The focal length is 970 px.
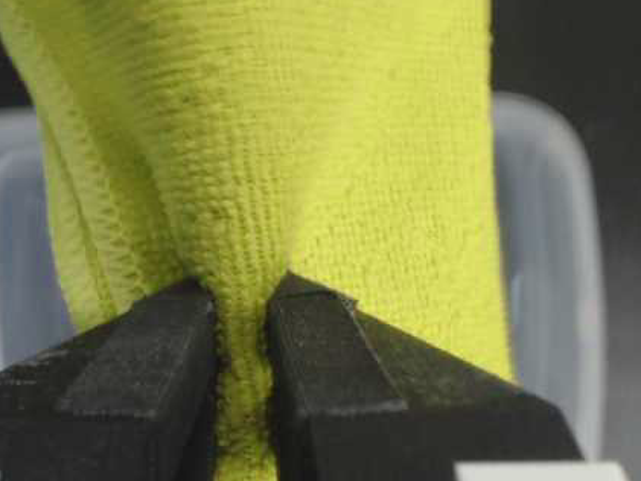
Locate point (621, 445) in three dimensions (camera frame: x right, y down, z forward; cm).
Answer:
(11.4, 7.8, 37.3)

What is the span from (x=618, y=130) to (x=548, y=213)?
4.1cm

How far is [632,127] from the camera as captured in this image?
1.159 ft

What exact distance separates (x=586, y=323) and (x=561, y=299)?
0.044 ft

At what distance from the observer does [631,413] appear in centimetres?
37.1

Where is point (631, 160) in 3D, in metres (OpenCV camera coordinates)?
(0.111, -0.029, 0.355)

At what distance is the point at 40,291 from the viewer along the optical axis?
1.098 feet

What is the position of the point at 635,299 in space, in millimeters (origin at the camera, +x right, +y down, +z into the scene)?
(116, 22, 364)

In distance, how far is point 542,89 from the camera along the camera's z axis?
35.1 cm

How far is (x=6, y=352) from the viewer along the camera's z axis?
1.103 feet

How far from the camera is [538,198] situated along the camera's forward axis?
34.5 cm

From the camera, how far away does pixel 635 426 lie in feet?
1.220

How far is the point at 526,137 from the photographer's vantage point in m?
0.344

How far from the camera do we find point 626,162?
0.355 m
